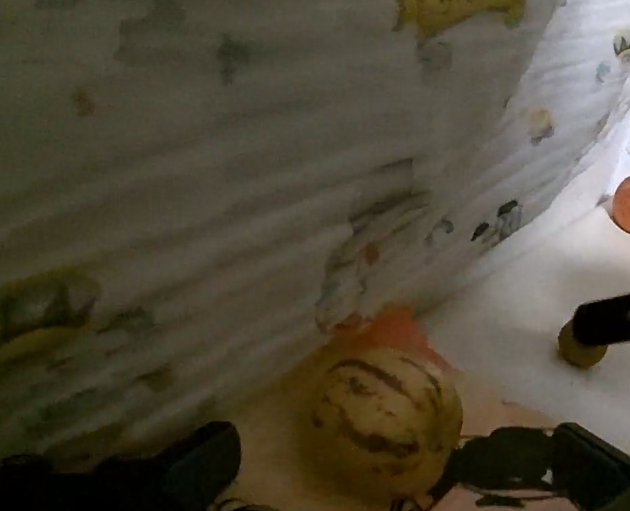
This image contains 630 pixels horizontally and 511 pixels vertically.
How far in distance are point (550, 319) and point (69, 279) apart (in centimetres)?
26.0

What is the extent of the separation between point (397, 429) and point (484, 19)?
0.411 ft

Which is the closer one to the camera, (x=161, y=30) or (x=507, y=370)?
(x=161, y=30)

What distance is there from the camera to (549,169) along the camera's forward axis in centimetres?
23.4

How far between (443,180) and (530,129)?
86 mm

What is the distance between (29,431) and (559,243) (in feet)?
1.20

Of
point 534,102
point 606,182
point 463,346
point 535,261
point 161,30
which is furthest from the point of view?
point 606,182

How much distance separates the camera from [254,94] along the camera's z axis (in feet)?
0.32

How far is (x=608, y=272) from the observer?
1.083ft

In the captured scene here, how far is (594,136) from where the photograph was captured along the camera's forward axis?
0.26 metres

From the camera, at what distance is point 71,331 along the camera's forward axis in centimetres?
8.7

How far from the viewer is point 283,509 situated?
0.490 feet

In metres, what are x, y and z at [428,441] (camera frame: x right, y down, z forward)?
(0.034, 0.056, 0.142)

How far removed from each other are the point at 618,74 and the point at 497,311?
155mm

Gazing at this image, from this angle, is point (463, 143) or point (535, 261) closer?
point (463, 143)

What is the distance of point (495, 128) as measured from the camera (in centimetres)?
18.8

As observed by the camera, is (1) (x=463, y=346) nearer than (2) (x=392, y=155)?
No

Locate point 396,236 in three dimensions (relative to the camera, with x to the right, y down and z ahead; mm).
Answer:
(26, -6, 161)

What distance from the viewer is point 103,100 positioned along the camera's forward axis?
7.6 cm

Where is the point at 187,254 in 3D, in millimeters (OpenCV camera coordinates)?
(-26, -1, 102)

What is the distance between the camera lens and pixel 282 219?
0.12m

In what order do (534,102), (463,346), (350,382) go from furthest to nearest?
(463,346)
(534,102)
(350,382)

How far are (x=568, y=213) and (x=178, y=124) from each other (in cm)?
37.1
